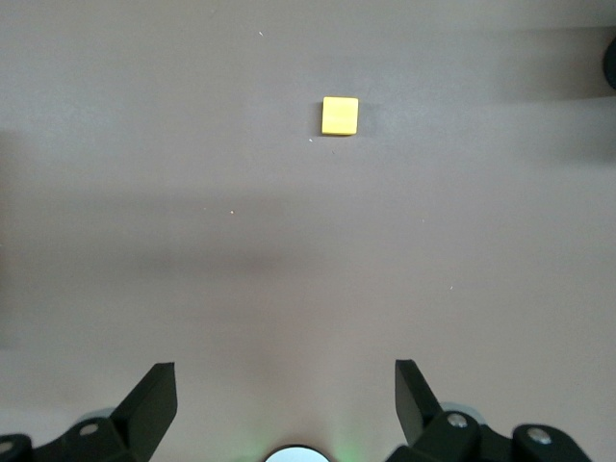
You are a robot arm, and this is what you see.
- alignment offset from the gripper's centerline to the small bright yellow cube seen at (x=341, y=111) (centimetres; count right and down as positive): (6, -19)
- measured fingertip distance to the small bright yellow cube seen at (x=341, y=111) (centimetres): 44
